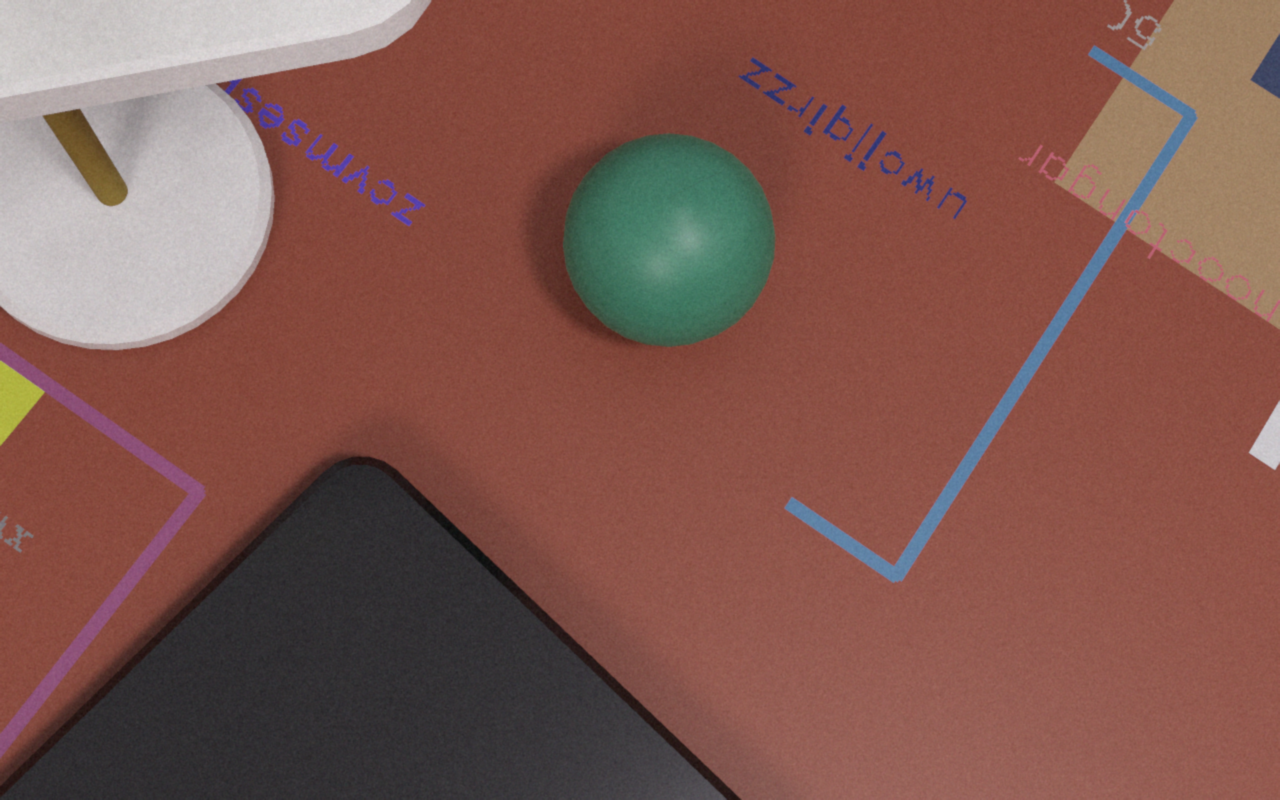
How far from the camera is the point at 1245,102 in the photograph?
344mm

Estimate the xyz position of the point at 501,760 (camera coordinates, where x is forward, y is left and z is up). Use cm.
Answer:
(28.7, 2.4, -6.4)

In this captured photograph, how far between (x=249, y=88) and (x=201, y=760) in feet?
0.438

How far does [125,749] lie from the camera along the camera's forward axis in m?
0.283

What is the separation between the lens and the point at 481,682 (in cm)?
29.0

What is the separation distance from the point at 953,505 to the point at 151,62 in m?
0.188

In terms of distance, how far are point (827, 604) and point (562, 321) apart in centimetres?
7.5

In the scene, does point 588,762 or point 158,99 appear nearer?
point 588,762

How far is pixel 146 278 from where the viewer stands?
1.010 feet

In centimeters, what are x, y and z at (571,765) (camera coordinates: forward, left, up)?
(28.8, 1.2, -6.5)

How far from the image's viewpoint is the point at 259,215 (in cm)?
31.3

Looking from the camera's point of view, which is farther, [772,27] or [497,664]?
[772,27]

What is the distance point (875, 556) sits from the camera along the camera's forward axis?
31.4 cm

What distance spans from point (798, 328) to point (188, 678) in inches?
5.25

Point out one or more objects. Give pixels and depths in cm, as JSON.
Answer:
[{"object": "ball", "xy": [669, 240], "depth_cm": 28.5}]

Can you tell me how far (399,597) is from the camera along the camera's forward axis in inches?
11.52

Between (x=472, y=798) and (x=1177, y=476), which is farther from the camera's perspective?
(x=1177, y=476)

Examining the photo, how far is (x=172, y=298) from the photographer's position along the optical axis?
30.7cm
